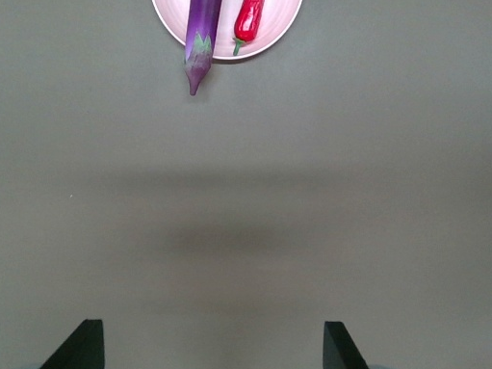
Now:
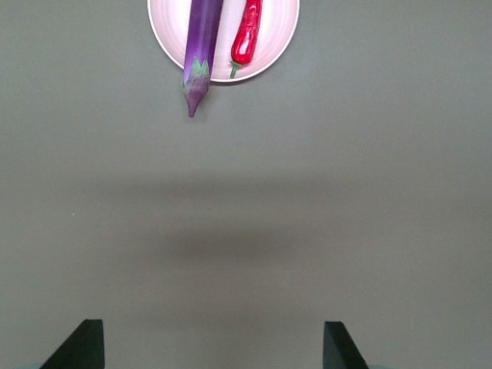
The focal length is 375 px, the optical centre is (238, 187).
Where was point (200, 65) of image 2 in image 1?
[203, 40]
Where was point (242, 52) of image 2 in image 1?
[245, 28]
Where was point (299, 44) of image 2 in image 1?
[305, 21]
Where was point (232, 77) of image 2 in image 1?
[235, 54]
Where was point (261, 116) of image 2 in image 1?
[264, 96]
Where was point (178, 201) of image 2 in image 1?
[178, 184]
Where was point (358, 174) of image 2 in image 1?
[363, 158]
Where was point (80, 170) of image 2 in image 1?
[76, 150]
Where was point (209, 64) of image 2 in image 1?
[211, 40]
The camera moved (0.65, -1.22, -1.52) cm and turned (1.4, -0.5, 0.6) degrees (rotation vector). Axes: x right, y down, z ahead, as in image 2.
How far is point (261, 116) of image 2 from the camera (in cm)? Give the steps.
Same point in image 1: (264, 96)
Lens distortion: small
With the camera's turn undone = (264, 96) rotated by (-1.4, 0.5, -0.6) degrees = (266, 105)
Shift in y = 105 - 116 = -11 px
Pixels from centre = 105 - 187 = -82 px
Depth = (focal length × move down - pixels from centre × move ahead) / shift = (375 × (-1.22) - (-82) × (-1.52)) / (-11) = (-457.5 - 124.64) / (-11) = -582.14 / (-11) = 52.9 cm
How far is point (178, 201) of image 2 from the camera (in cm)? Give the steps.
Same point in image 1: (178, 184)
Lens distortion: small
With the camera's turn undone = (178, 184) rotated by (-1.4, 0.5, -0.6) degrees = (181, 194)
Shift in y = 194 - 201 = -7 px, too small to triangulate
Depth by eye ≈ 55.6 cm
